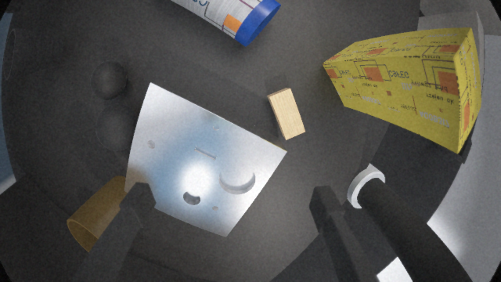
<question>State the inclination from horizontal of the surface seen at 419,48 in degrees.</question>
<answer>90°.</answer>
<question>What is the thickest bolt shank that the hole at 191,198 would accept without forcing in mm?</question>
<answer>25 mm.</answer>
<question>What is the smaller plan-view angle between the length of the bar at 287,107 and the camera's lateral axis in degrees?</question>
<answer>67°.</answer>
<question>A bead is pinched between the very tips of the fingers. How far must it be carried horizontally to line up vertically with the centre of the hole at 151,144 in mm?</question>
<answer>104 mm.</answer>
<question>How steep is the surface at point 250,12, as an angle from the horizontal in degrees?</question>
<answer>14°.</answer>
